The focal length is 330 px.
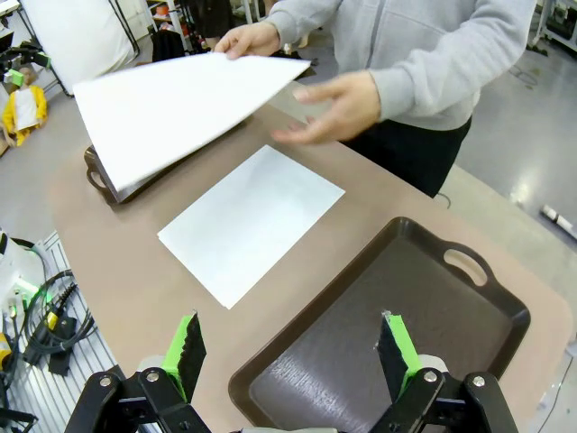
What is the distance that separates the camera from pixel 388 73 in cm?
38.9

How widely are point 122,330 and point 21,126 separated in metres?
3.665

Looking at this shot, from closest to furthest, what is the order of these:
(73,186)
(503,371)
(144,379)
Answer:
(144,379)
(503,371)
(73,186)

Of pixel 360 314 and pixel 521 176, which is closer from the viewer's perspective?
pixel 360 314

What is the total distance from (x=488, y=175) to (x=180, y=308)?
6.166 feet

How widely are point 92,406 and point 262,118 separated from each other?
74.0 centimetres

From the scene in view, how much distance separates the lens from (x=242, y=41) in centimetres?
48.0

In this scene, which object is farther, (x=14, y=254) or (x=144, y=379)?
(x=14, y=254)

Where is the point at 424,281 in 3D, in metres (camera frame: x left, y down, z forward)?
(-0.207, 0.087, 0.477)

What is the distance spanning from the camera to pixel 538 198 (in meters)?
1.585

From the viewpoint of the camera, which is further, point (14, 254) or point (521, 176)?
point (521, 176)

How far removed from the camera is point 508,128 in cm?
192.3

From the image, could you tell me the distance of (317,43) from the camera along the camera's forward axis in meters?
2.751

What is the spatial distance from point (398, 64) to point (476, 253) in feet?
1.015

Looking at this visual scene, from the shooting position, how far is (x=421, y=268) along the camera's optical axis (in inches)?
19.27

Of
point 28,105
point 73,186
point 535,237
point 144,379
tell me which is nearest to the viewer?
point 144,379

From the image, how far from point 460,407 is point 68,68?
4.133 m

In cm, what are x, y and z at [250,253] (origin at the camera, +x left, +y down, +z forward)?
(7.0, 4.6, 54.6)

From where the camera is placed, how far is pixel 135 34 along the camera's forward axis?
3.387m

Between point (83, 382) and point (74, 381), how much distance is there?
28 mm

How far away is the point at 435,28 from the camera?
452 millimetres

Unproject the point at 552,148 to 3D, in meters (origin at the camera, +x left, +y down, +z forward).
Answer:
(-1.921, -0.575, 1.799)

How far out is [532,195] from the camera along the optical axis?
1599mm
